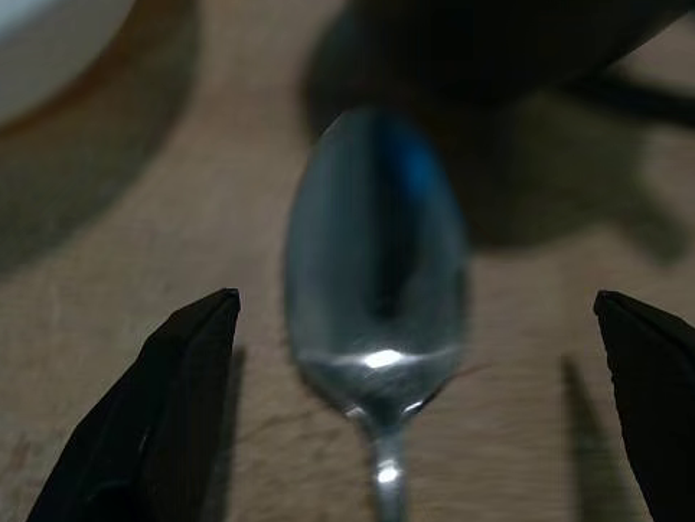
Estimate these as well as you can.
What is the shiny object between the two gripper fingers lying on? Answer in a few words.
A brown, wood-like surface
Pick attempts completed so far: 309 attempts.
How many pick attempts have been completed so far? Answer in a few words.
309 attempts
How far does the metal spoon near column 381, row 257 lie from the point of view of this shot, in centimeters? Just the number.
11.3
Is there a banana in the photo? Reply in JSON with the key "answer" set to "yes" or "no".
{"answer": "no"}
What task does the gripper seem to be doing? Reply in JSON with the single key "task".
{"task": "picking up a spoon"}
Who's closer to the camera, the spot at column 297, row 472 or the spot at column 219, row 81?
spot at column 297, row 472
